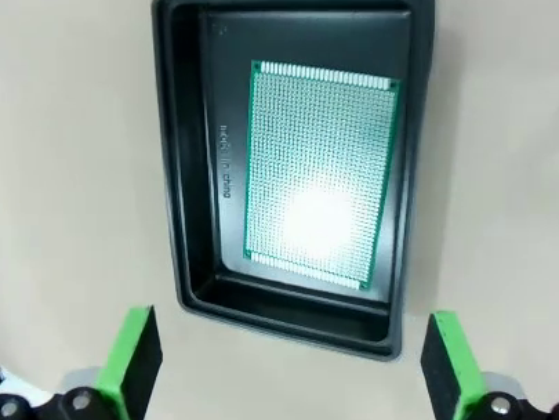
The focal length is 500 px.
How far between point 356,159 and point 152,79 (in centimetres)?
13.3

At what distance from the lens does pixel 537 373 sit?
0.844 ft

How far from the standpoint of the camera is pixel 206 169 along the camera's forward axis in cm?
28.7

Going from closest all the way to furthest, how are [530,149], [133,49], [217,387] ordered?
[530,149], [133,49], [217,387]

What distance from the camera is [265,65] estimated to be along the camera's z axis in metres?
0.25

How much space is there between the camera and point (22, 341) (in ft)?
1.54

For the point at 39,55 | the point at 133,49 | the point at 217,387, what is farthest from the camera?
the point at 217,387

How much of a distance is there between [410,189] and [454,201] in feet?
0.13

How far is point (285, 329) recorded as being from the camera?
277 mm

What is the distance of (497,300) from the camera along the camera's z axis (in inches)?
9.93

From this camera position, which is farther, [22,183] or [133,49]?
[22,183]

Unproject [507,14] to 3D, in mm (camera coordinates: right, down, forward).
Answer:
(106, -90, 200)

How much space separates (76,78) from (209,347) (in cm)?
21.3

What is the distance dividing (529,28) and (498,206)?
9.0cm

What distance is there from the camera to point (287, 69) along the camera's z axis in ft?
0.82

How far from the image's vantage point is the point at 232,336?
1.106 feet

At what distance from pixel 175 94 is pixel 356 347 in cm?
16.7

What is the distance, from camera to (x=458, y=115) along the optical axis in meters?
0.23

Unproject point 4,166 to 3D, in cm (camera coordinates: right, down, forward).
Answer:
(-23.6, -3.5, 37.7)

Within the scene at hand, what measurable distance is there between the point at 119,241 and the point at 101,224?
1.9cm

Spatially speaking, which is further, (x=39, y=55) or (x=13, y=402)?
(x=39, y=55)

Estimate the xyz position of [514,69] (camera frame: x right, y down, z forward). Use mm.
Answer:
(111, -65, 208)

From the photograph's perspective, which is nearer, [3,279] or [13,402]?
[13,402]
